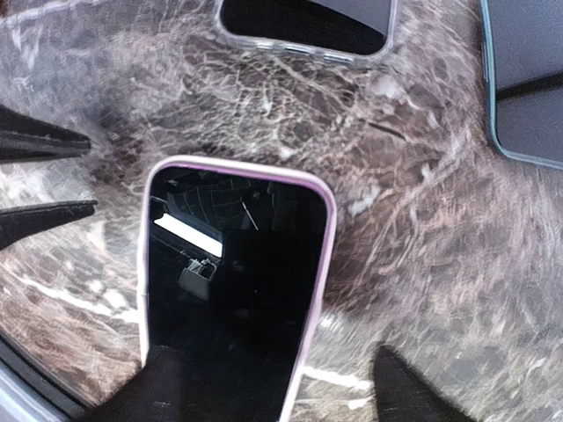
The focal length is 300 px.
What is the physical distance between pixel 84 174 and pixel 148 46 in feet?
0.23

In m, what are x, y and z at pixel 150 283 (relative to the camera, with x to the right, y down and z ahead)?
(-0.052, 0.031, 0.119)

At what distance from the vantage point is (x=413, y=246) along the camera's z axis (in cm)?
12.1

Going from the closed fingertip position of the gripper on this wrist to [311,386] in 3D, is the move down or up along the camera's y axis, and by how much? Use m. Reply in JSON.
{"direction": "down", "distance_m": 0.037}

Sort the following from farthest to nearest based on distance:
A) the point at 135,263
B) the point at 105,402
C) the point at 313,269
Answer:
the point at 135,263
the point at 313,269
the point at 105,402

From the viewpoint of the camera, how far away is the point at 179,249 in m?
0.12

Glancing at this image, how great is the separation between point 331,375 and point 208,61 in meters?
0.16

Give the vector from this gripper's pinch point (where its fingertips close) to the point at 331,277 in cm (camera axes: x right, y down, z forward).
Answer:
(2.5, -2.4, 3.3)

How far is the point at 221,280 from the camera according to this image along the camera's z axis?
0.12 m

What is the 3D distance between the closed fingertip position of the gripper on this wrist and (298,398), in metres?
0.07

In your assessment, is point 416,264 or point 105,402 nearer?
point 105,402

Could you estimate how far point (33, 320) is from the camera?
0.15 meters

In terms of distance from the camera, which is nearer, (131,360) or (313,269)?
(313,269)

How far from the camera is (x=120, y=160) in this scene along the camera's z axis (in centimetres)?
12.6

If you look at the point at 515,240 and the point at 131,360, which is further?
the point at 131,360

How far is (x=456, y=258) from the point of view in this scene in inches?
4.74

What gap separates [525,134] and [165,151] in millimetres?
165

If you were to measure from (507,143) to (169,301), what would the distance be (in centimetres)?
16.3

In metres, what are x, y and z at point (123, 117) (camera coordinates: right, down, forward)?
(-0.069, -0.044, 0.123)

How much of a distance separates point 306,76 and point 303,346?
0.11 metres

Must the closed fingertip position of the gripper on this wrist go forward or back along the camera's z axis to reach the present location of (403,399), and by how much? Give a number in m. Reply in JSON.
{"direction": "back", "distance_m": 0.022}

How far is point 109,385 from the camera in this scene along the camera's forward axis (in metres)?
0.15

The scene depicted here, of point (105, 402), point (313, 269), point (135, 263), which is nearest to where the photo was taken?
point (105, 402)

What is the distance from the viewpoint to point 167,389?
8.4 cm

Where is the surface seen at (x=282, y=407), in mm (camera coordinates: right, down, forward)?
(5, 95, 126)

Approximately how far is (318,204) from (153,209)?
6.4cm

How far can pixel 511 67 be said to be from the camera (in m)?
0.10
